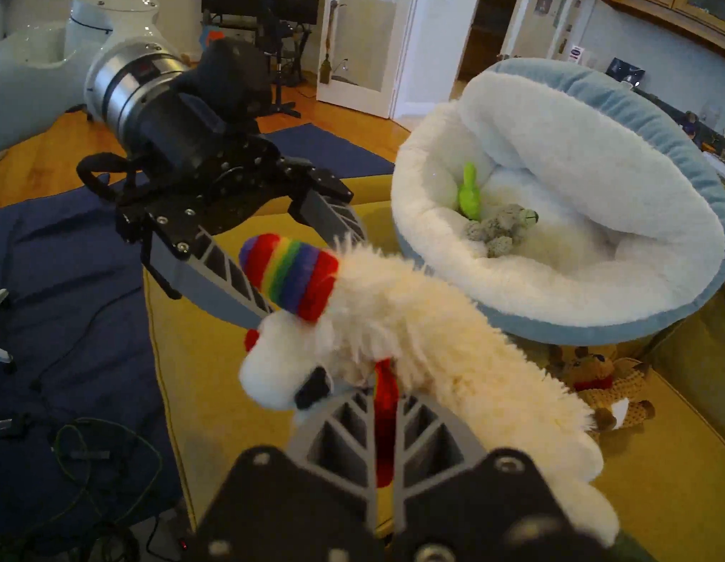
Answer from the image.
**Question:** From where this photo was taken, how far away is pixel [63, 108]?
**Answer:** 0.239 metres

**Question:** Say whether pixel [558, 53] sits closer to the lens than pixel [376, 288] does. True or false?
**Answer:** False

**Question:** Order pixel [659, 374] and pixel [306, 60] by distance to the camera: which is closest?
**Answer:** Pixel [659, 374]

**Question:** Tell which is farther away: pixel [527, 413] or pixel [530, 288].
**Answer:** Pixel [530, 288]

